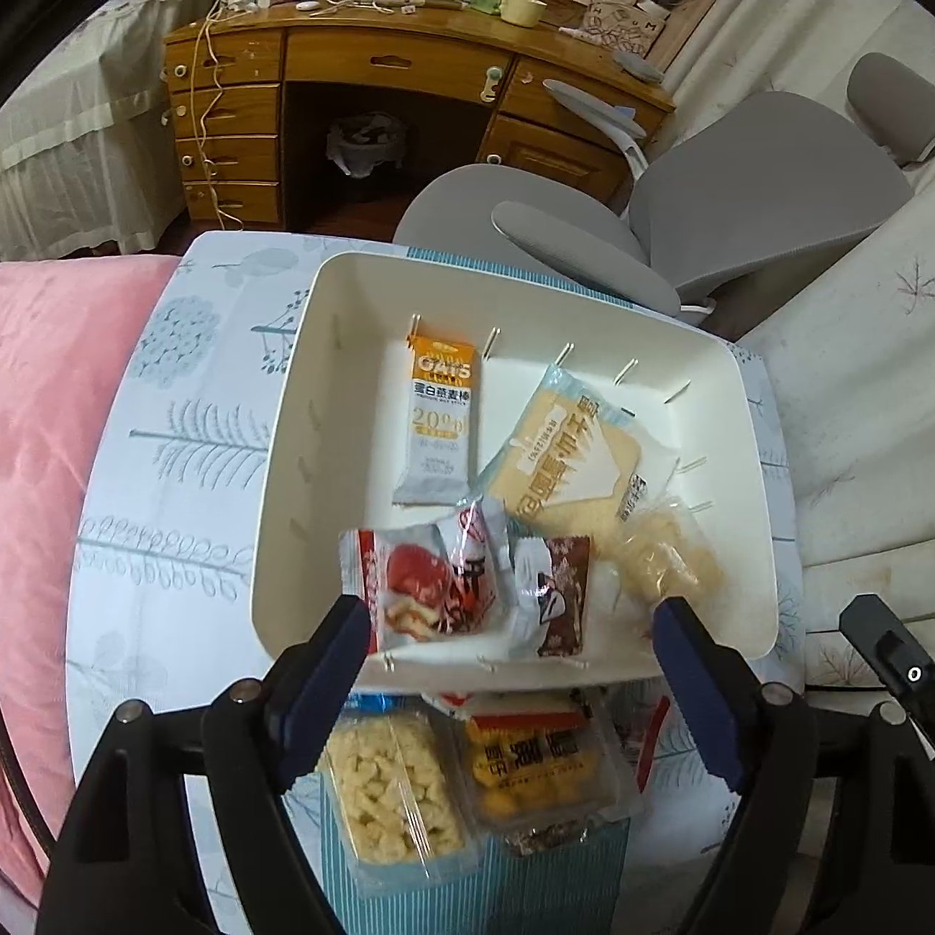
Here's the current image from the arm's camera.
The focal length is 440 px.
Q: Which is closer to where the photo was taken from, the white bin or the brown chocolate pack at x=554, y=598?
A: white bin
Q: Which is closer to where the photo was taken from, the grey chair or the red-and-white pack at x=430, y=582?
A: red-and-white pack
Q: How far off is the oat bar from whoever took this picture (centimeters)? Digits only.
A: 29.5
Q: Width across the yellow cracker pack at x=568, y=460, please. (Unit: centimeters) Digits only.
A: 10.6
Q: What's the range from the camera to the yellow cracker pack at x=568, y=460 (centimeters)? Digits only.
A: 30.7
